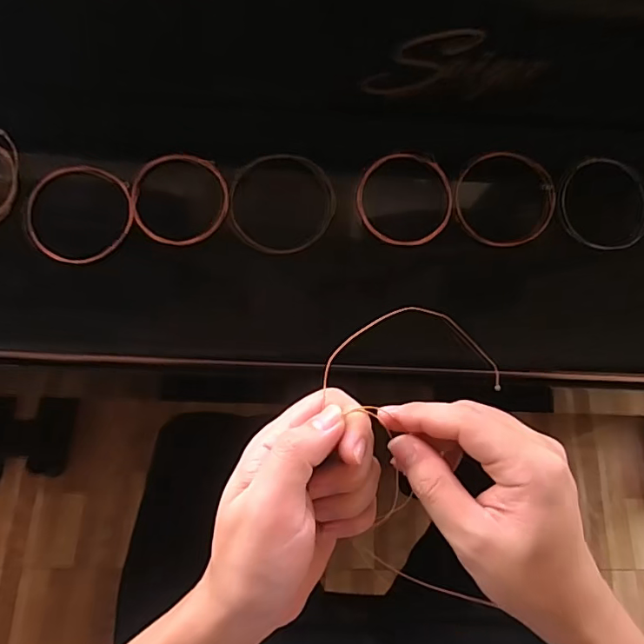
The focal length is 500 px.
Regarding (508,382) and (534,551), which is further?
(508,382)

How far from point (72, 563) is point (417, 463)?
105.5 centimetres

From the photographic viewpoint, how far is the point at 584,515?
0.98m

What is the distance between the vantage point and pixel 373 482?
24.6 cm

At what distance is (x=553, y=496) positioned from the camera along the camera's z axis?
0.653 ft

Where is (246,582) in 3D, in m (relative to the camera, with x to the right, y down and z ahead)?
(-0.031, 0.108, 0.200)

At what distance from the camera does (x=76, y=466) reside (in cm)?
109.6

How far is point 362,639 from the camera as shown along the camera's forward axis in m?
0.44

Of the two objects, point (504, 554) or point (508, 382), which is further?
point (508, 382)

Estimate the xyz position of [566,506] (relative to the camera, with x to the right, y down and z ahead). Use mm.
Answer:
(104, 79, 199)

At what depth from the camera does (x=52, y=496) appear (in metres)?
1.07

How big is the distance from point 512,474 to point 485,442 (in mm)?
17

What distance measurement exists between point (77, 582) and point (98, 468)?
227 millimetres

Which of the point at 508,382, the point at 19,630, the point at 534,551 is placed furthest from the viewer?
the point at 19,630

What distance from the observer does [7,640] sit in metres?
0.97

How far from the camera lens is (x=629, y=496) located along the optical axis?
38.89 inches

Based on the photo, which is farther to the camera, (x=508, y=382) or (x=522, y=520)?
(x=508, y=382)

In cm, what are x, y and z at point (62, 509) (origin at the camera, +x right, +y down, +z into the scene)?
(-53.5, 39.5, 106.0)

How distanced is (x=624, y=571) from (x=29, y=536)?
3.993 feet

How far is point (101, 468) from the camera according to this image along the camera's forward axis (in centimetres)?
108.6

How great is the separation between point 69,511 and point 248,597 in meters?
1.03

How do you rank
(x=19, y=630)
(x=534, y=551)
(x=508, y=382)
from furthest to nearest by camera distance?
(x=19, y=630), (x=508, y=382), (x=534, y=551)

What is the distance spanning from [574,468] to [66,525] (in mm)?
1069
